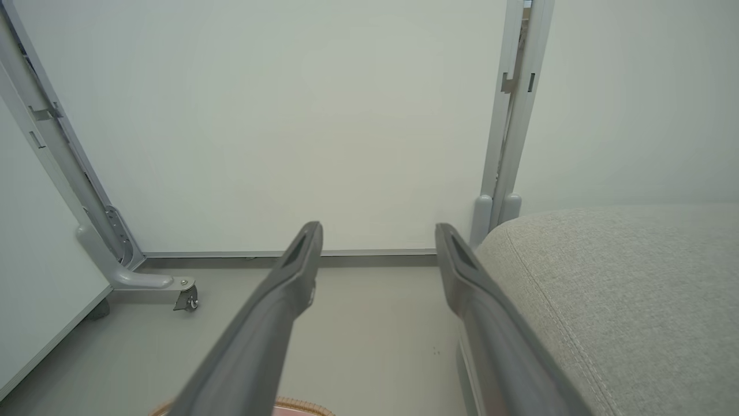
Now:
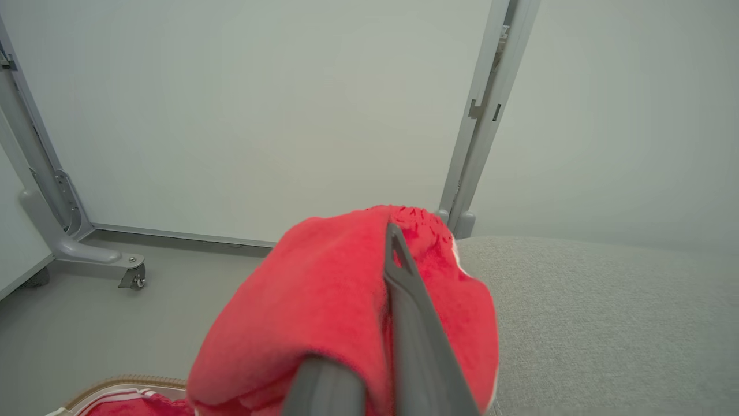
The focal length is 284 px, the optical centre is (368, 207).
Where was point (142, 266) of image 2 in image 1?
[193, 287]
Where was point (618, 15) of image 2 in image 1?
out of view
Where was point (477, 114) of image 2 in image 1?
[510, 88]
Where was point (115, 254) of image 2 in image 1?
[168, 279]
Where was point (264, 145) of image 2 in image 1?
[295, 153]
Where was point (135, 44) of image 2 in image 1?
[165, 74]
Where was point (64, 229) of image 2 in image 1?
[119, 260]
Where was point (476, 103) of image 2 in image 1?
[507, 76]
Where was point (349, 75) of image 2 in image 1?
[371, 70]
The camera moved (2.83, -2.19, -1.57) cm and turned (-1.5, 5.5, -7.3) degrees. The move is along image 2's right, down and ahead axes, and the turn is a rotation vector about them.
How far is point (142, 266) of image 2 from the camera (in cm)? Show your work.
Match in image 1: (193, 287)
Lens distortion: small
Without the rotation = (193, 287) rotated by (1.5, -5.5, 7.3) degrees = (145, 258)
Shift in y = 258 - 266 = -8 px, too small to triangulate
Depth: about 68.4 cm
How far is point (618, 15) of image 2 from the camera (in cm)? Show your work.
Match in image 1: out of view, so can't triangulate
Depth: about 49.4 cm
